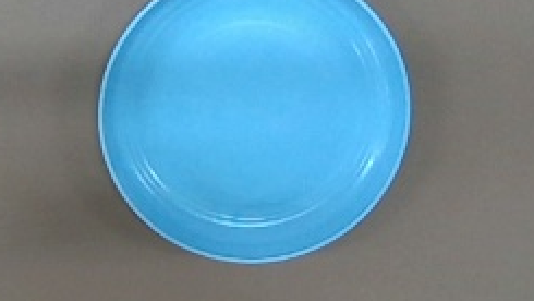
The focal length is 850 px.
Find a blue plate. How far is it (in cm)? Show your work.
Position in the image: (256, 101)
Opposite edges: (99, 113), (410, 113)
Span in the image = 410 - 99 = 311 px
Real span: about 19.8 cm
Distance = focal length * real span / span in the image = 850 * 19.8 / 311 = 54.1 cm
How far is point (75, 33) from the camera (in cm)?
54.2
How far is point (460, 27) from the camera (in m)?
0.548
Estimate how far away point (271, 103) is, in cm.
55.3
